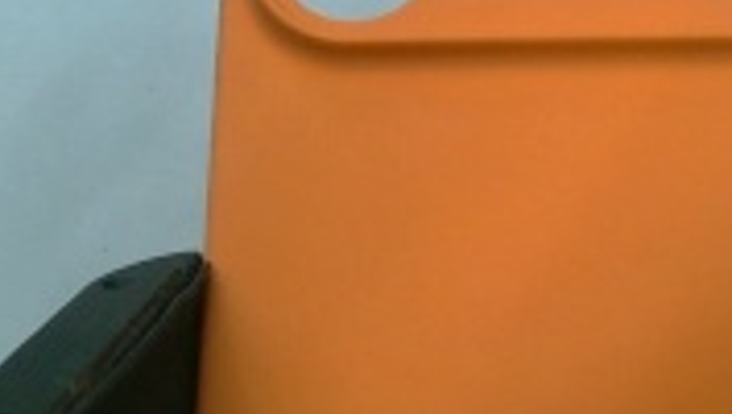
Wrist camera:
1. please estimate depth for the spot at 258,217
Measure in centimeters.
8.8
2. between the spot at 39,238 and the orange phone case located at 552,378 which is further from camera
spot at 39,238
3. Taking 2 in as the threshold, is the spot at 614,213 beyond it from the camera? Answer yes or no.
yes
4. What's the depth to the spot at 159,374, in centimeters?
8.1
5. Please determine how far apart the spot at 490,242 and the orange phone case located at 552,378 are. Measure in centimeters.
1.4
